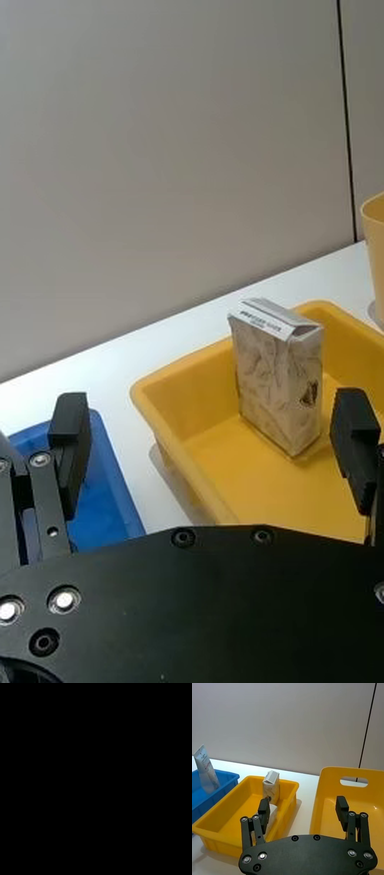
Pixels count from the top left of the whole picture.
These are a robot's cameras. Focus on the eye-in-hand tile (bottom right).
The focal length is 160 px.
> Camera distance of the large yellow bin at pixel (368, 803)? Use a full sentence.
The camera is separated from the large yellow bin at pixel (368, 803) by 47.5 centimeters.
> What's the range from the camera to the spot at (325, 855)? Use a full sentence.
The camera sees the spot at (325, 855) at a depth of 10.3 centimeters.
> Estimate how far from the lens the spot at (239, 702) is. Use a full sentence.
The distance from the camera to the spot at (239, 702) is 62.1 centimeters.
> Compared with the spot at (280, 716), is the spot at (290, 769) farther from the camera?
Yes
